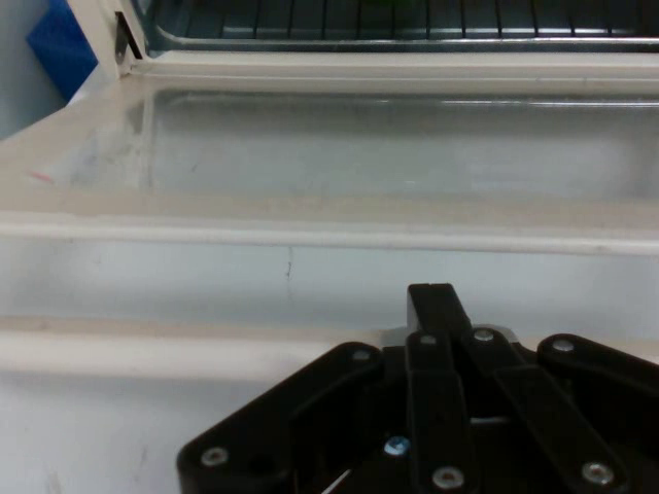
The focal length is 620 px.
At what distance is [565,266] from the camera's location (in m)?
0.388

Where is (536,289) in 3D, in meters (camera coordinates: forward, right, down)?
(0.382, 0.126, 0.027)

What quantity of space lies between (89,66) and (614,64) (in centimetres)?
47.9

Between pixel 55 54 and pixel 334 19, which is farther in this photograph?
pixel 55 54

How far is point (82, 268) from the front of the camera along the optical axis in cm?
41.3

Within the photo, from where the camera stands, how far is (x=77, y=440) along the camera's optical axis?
1.167ft

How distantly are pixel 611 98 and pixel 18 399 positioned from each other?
42.4cm

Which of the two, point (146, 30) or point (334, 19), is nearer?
point (146, 30)

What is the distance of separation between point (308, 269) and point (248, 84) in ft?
0.462

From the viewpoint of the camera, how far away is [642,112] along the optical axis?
0.424 metres

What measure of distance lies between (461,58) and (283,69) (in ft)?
0.399

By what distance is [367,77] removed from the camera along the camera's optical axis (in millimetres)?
433

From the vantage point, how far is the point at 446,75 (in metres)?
0.430

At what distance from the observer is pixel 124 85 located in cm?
42.7

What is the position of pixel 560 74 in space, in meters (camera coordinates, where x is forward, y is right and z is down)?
(0.421, 0.154, -0.115)

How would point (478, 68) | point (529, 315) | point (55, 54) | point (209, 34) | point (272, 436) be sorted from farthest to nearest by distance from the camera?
point (55, 54), point (209, 34), point (478, 68), point (529, 315), point (272, 436)

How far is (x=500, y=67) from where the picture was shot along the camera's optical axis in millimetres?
422
